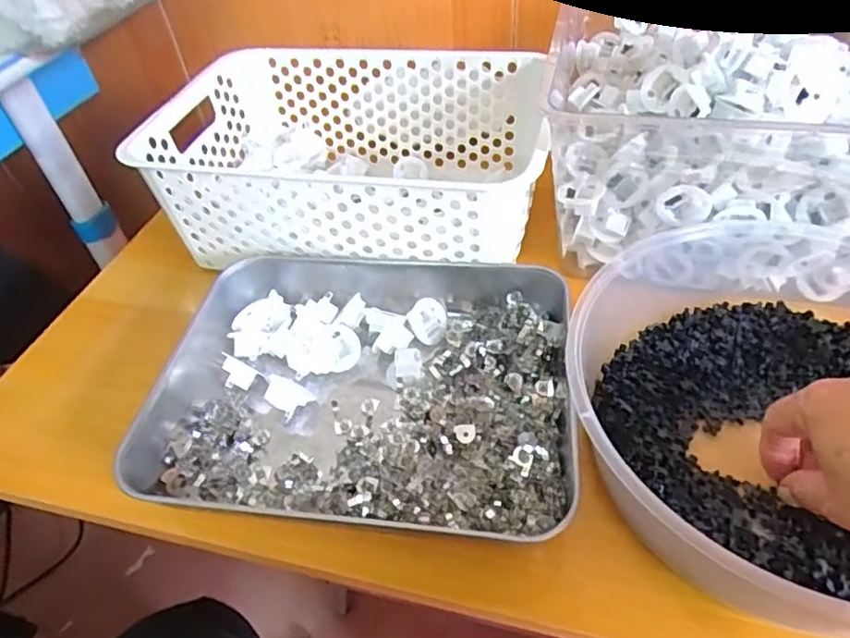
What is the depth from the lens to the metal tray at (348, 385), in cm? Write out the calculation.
Edge pixels: (117, 451), (579, 469)
Actual span across the line of sight ≈ 30.4 cm
Span in pixels = √((579 − 117)² + (469 − 451)²) = 462 px
Focal length ≈ 590 px
Distance from the camera = focal length × actual span / span in pixels = 590 × 30.4 / 462 = 38.8 cm
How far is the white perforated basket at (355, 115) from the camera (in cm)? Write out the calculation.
Edge pixels: (114, 153), (549, 145)
Actual span across the line of sight ≈ 36.0 cm
Span in pixels = √((549 − 114)² + (153 − 145)²) = 435 px
Distance from the camera = focal length × actual span / span in pixels = 590 × 36.0 / 435 = 48.8 cm
